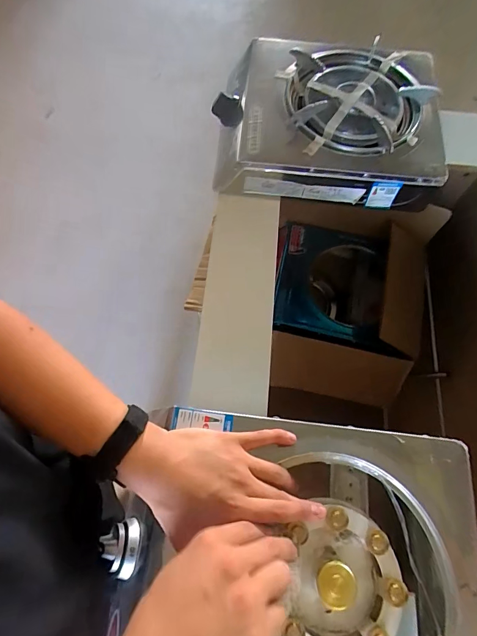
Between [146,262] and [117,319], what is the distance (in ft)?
1.668

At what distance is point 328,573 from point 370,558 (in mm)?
64

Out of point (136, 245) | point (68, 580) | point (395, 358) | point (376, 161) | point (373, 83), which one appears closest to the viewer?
point (68, 580)

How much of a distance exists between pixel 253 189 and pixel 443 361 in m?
0.695

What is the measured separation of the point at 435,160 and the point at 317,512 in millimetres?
549

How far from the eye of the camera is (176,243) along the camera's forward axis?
176.4cm

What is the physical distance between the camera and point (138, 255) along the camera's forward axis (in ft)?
6.257

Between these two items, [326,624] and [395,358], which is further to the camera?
[395,358]

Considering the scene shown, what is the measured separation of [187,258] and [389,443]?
1.447 meters

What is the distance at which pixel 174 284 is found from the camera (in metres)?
1.861

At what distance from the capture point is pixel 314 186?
1.976 ft

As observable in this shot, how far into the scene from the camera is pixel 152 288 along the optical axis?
2.005 m

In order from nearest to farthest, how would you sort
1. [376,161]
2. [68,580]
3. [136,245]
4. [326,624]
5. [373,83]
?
[68,580]
[326,624]
[376,161]
[373,83]
[136,245]

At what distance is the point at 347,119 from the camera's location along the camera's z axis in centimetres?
60.9

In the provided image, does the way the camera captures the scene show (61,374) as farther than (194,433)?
No

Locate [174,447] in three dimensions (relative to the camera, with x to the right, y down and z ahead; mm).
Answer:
(-62, 125, 350)

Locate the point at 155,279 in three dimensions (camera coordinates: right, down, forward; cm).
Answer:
(-44.8, -20.7, 195.9)

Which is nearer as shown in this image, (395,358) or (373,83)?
(373,83)

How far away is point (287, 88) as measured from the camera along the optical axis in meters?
0.667

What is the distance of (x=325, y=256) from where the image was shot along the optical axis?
3.161 ft

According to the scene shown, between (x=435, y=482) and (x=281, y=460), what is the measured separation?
0.544 feet

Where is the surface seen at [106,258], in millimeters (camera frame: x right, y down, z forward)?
(-739, -331, 2032)

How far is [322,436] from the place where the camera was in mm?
399
